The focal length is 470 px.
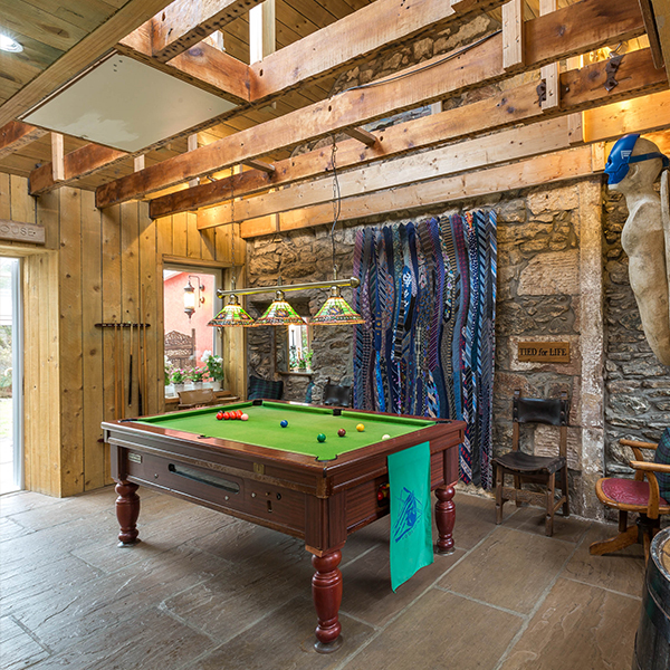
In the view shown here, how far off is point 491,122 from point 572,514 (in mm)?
2839

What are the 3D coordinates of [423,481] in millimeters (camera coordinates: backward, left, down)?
(-2658, -497, 822)

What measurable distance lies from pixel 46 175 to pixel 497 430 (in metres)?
4.18

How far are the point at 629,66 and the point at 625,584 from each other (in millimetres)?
2657

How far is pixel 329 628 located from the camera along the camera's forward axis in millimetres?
2125

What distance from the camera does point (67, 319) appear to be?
4.15 meters

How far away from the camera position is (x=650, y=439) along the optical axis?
328cm

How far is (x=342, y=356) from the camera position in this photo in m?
4.95

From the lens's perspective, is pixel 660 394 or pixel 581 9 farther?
pixel 660 394

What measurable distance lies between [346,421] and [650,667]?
221 centimetres

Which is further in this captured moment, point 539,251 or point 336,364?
point 336,364

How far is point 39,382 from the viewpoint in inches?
167

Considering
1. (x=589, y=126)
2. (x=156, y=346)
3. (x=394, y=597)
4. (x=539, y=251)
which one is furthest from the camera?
(x=156, y=346)

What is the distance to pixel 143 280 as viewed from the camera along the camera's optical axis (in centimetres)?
475

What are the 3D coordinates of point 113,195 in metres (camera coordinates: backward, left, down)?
(-4.21, 1.96, -1.23)

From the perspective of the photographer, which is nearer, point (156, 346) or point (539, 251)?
point (539, 251)

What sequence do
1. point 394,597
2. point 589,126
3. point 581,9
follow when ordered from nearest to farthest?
point 581,9
point 394,597
point 589,126

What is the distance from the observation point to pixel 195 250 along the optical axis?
17.4 ft

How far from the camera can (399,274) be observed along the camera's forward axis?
439 centimetres

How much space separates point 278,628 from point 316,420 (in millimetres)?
1369

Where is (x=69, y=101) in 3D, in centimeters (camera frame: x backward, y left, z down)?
(-246, 138, -121)

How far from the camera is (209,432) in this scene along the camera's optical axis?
2.89 m

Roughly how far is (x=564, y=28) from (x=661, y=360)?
2.01 m
